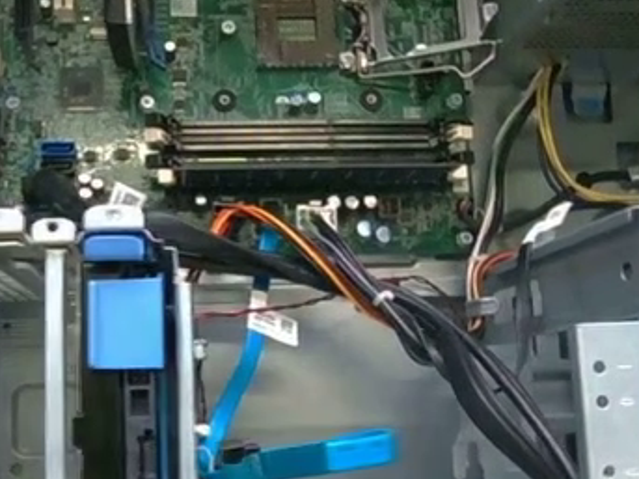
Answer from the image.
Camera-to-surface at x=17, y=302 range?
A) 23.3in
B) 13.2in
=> B
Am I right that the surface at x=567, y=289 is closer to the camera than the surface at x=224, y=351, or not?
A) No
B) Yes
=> B
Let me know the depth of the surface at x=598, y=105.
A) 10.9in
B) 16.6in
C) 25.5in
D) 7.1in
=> B
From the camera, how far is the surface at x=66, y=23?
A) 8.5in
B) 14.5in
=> B
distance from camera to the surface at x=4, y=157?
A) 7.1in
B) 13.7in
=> B
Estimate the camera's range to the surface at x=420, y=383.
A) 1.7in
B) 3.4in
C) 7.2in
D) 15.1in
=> D
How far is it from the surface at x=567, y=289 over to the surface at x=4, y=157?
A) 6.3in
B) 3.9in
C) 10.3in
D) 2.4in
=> C
